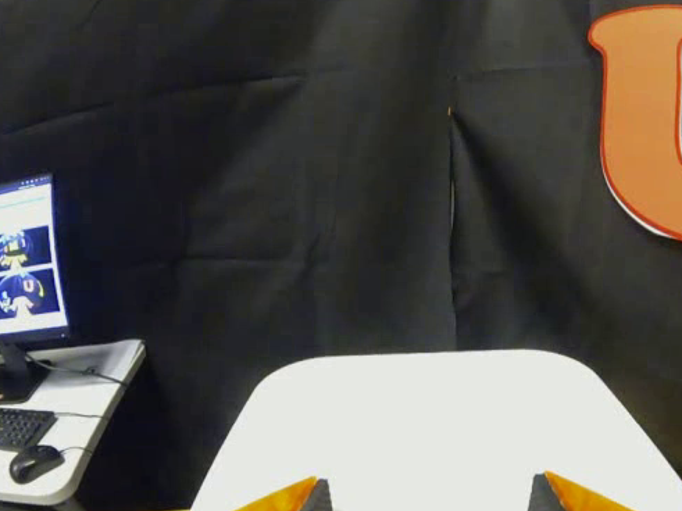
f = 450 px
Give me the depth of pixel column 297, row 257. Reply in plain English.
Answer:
Its depth is about 75.3 cm.
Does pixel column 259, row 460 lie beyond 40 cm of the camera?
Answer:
no
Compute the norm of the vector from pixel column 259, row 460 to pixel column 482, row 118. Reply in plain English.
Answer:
Around 59.3 cm.
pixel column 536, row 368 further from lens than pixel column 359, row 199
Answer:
no
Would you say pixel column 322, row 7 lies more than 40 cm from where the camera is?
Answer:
yes
